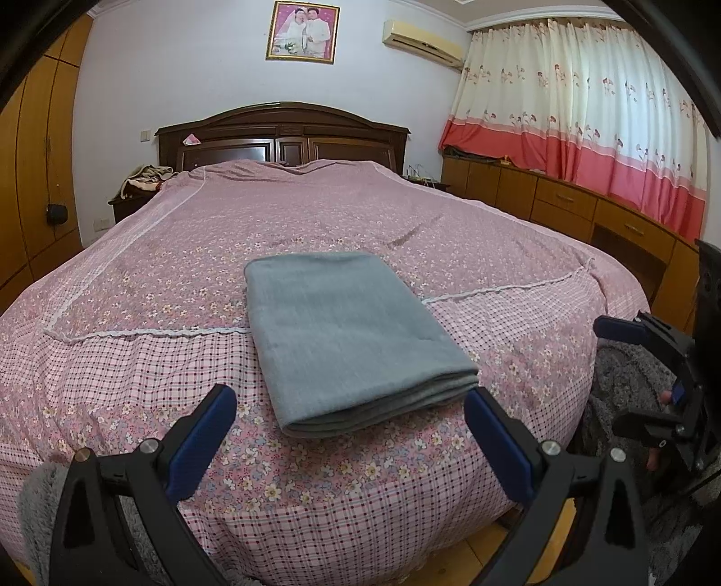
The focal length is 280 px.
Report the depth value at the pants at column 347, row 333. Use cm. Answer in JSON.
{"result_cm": 22.1}
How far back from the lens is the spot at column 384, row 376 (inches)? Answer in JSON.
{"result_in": 7.1}
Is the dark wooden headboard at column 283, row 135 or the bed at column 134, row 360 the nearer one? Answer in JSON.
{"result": "bed"}
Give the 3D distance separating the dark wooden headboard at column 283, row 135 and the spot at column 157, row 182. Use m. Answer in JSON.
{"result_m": 1.080}
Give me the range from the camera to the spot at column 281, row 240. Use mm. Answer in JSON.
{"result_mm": 480}
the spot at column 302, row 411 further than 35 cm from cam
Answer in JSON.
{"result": false}
